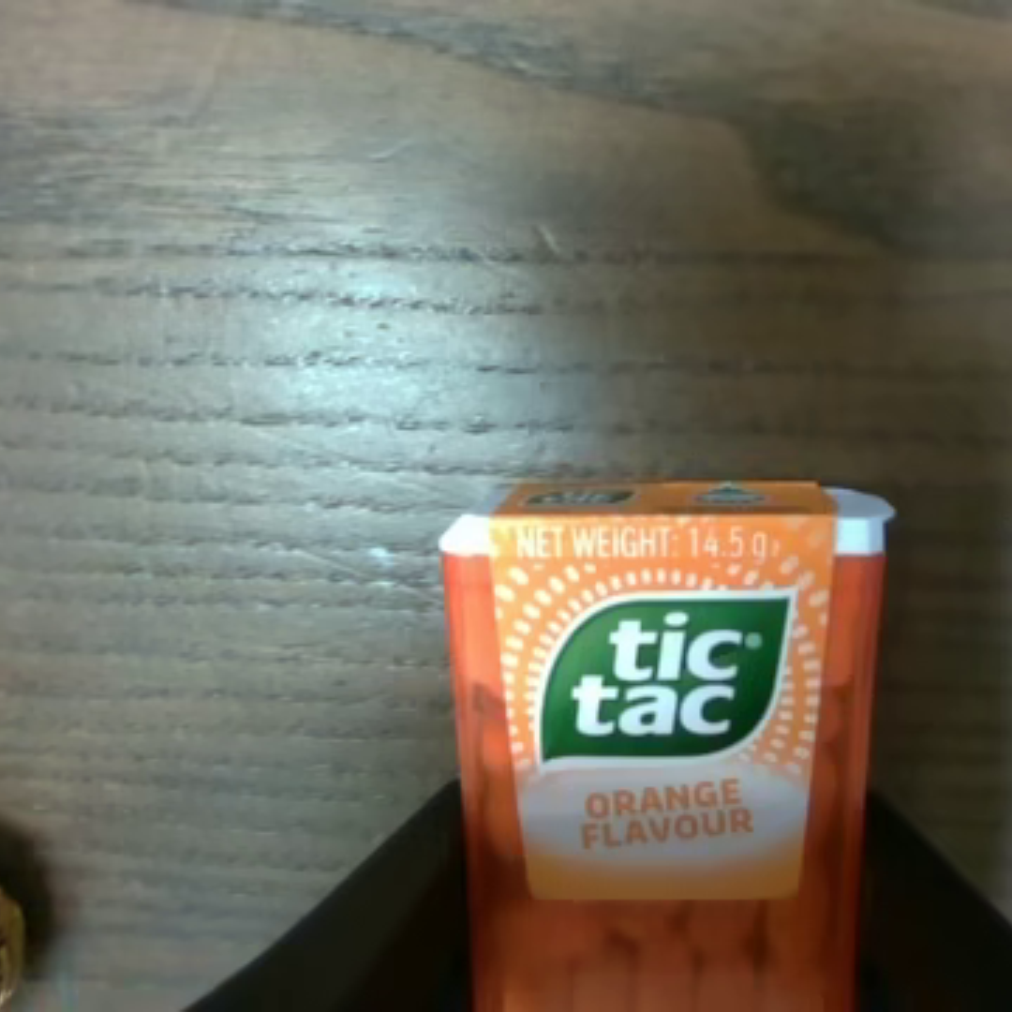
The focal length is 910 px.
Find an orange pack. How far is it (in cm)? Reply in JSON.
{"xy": [667, 605], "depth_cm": 7.2}
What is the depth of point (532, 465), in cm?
9.1
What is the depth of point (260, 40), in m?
0.08
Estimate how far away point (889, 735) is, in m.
0.10
